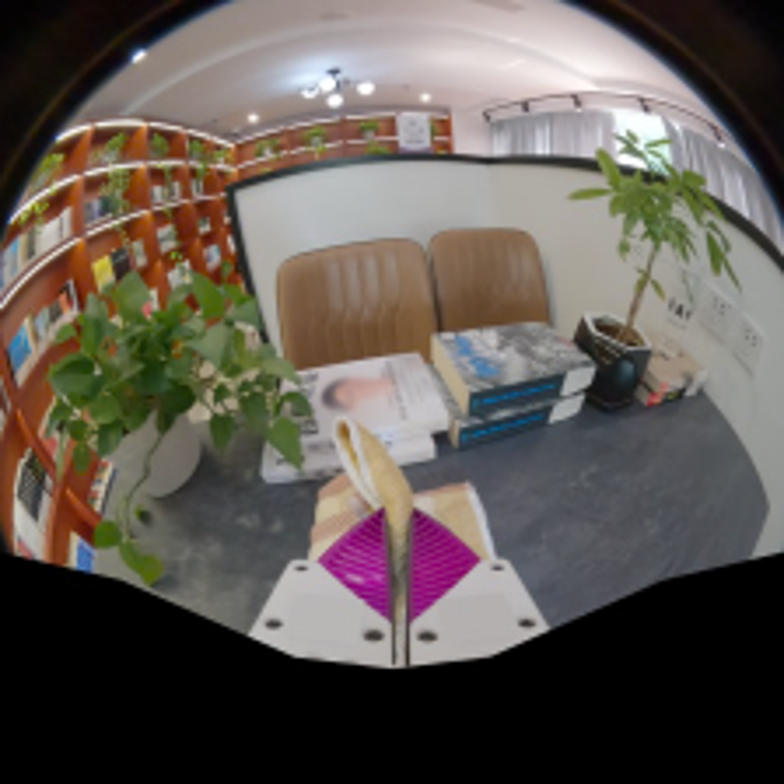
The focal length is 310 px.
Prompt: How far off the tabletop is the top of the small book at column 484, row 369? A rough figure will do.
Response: about 8 cm

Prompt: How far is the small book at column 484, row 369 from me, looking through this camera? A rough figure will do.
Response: about 37 cm

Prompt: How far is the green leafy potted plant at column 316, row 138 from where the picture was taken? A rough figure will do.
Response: about 310 cm

